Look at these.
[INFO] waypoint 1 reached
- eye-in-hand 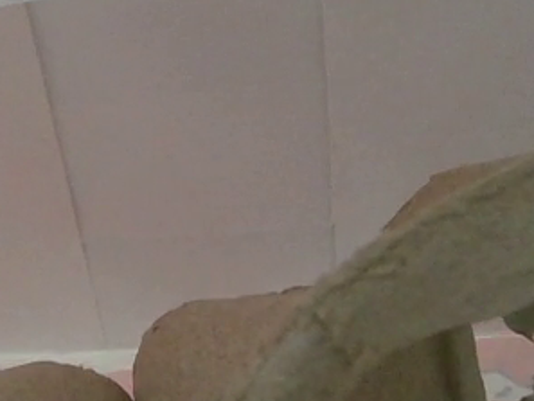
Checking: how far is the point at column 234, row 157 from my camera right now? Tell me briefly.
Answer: 17.2 cm from the camera.
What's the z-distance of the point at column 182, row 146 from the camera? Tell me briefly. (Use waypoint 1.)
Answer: 17.0 cm, roughly.
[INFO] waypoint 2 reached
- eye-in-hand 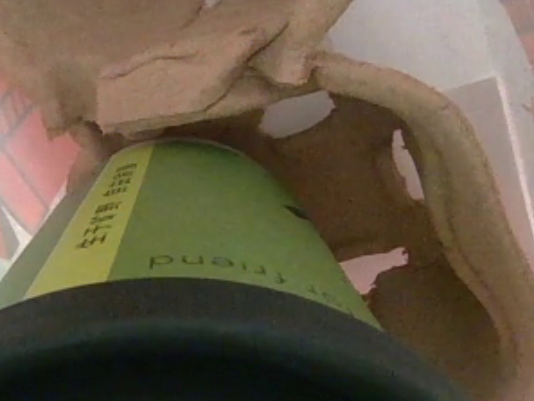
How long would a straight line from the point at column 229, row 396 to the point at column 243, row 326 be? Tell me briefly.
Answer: Just about 0.7 cm.
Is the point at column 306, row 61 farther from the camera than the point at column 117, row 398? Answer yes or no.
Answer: yes
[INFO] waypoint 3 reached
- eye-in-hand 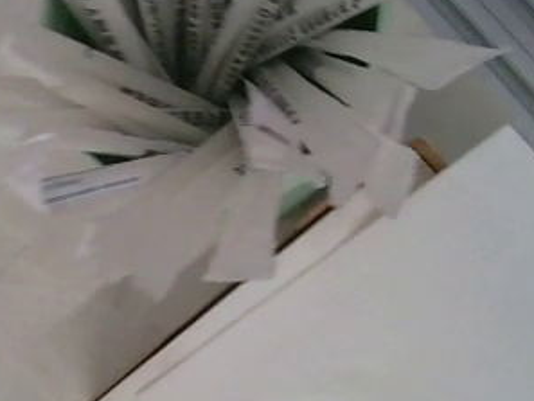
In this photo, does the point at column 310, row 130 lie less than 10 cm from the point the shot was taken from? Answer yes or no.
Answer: no
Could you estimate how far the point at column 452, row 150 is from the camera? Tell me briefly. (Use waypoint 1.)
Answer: 17.2 cm or so.
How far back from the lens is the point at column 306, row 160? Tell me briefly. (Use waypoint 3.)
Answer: Roughly 16.5 cm.
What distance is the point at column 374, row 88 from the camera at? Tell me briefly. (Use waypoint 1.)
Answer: The point at column 374, row 88 sits about 16.6 cm away.
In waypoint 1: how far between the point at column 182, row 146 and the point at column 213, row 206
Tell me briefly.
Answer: I'd say 1.7 cm.
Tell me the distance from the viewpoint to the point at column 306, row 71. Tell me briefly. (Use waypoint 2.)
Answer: Approximately 15.5 cm.
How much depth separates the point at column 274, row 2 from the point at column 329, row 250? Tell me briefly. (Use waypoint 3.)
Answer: 10.2 cm more distance.
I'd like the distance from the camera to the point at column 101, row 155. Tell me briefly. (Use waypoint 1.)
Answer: The point at column 101, row 155 sits about 17.1 cm away.
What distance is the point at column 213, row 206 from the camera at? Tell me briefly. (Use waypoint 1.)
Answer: 17.7 cm.
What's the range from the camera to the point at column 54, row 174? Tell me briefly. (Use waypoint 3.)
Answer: Its depth is about 17.6 cm.
